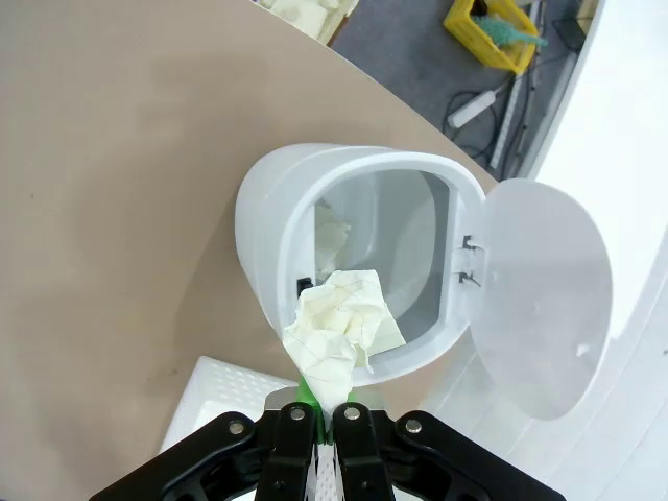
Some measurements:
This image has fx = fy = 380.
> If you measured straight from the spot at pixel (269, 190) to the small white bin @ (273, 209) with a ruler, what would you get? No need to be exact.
I'd say 2 centimeters.
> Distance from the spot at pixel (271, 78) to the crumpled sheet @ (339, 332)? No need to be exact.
About 22 centimeters apart.
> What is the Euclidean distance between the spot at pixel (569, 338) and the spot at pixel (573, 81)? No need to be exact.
They're about 46 centimeters apart.
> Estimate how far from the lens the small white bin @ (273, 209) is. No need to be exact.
Its depth is about 18 centimeters.
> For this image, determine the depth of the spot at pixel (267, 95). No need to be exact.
Close to 27 centimeters.
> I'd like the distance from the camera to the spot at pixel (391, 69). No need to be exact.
Roughly 122 centimeters.
